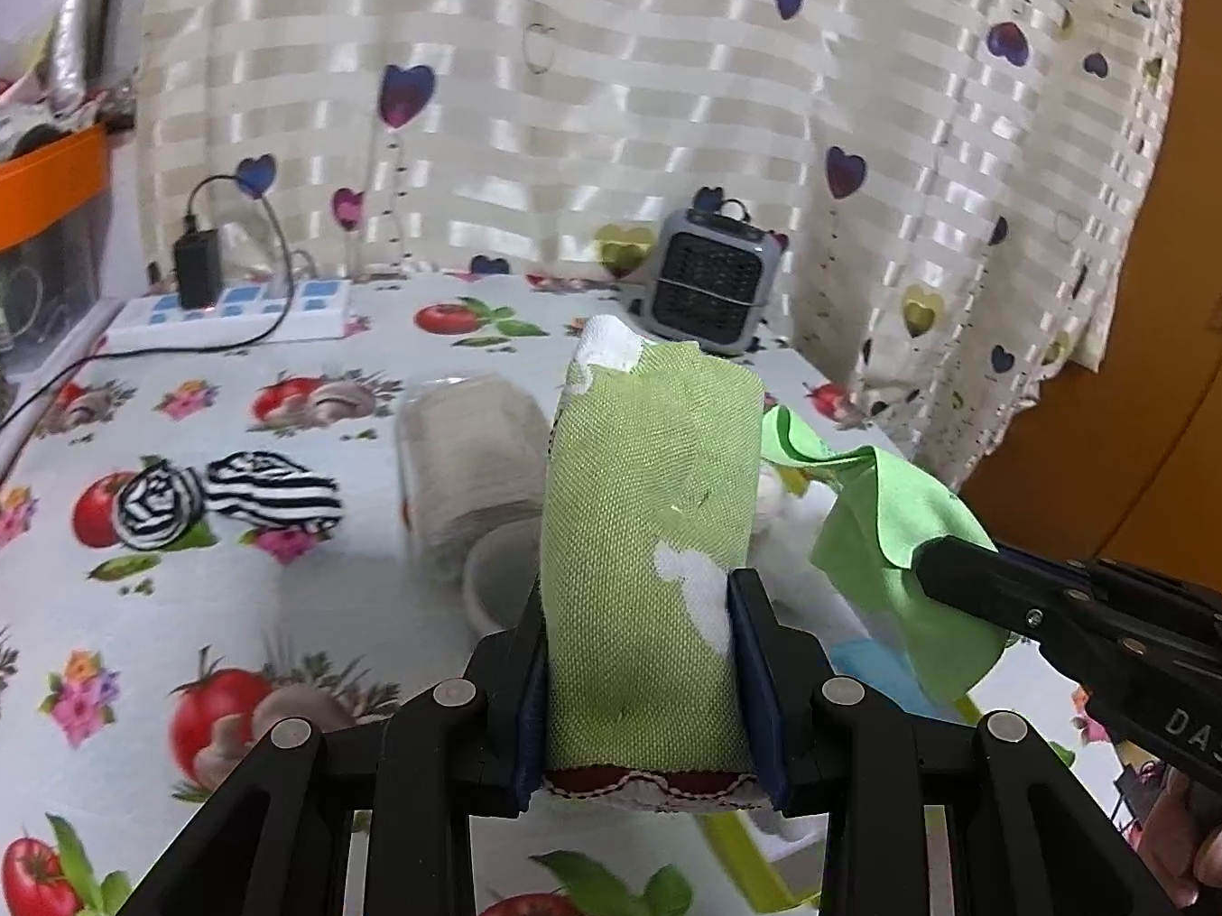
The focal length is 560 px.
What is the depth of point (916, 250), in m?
0.645
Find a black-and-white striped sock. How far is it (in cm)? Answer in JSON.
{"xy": [229, 503], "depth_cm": 26.7}
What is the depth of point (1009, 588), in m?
0.123
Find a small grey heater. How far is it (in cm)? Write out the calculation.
Location: (712, 282)
Edges: (653, 251), (773, 288)
Size in pixels = √((773 − 653)² + (288 − 251)²) = 126 px
Real size ≈ 12.1 cm
Distance from the camera = focal length × real size ÷ size in pixels = 560 × 12.1 ÷ 126 = 53.8 cm
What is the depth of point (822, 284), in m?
0.680
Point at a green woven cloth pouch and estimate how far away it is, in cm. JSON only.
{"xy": [644, 516], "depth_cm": 10.3}
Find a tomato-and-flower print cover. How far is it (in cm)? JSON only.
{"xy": [193, 643], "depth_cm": 19.7}
